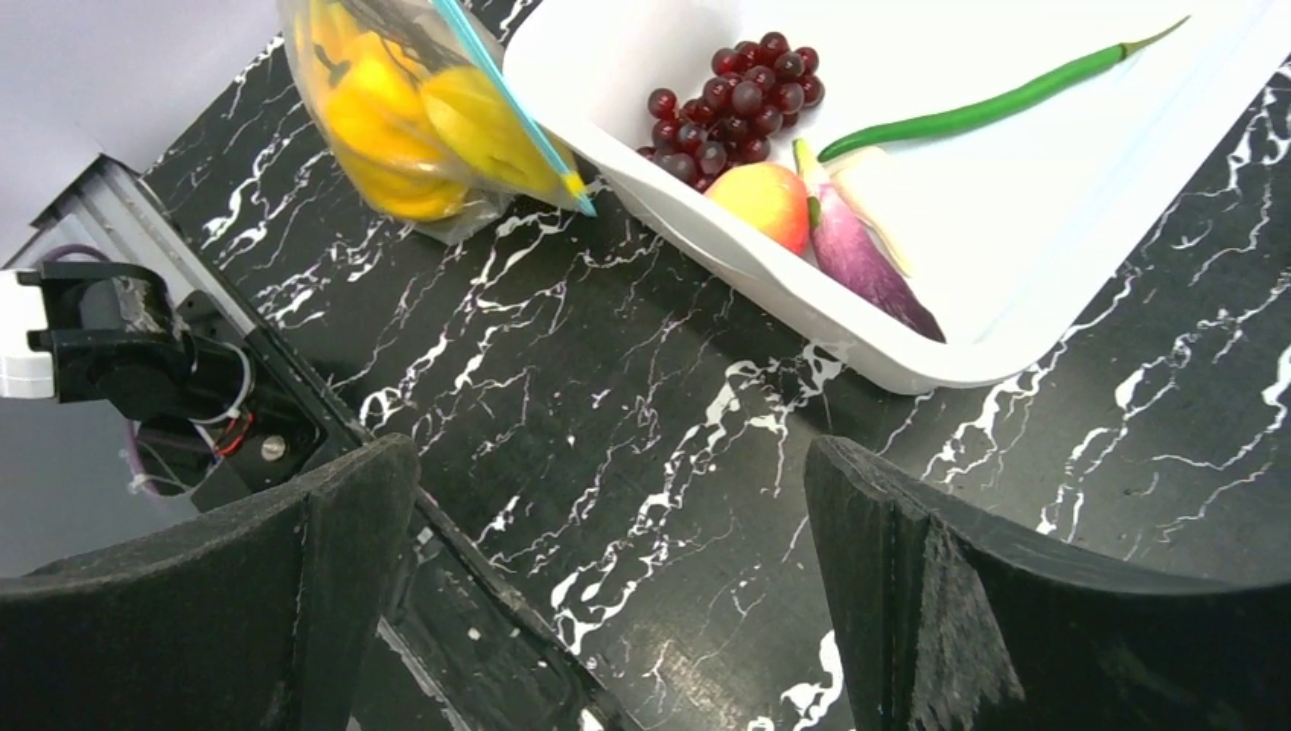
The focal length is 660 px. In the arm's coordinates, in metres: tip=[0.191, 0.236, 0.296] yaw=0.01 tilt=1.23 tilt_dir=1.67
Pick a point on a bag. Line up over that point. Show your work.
Bag: pixel (423, 122)
Spot straight below the gripper: (739, 545)
Offset right in the image ~ -0.160 m
Offset up in the image ~ 0.240 m
Image right, in the arm's axes = (cos(yaw), sin(yaw)) = (cos(0.01), sin(0.01)) = (1.000, 0.010)
Image up, in the arm's axes = (-sin(yaw), cos(yaw)) = (-0.010, 1.000)
Move = offset right * image right + offset up * image up = -0.160 * (1.000, 0.010) + 0.240 * (-0.010, 1.000) = (-0.162, 0.238) m
New position = tip + move = (0.191, 0.236) + (-0.162, 0.238) = (0.029, 0.474) m
Distance to move = sqrt((-0.162)**2 + 0.238**2) = 0.288 m
Lined up before moving (within 0.02 m)? 0.288 >= 0.02, so no
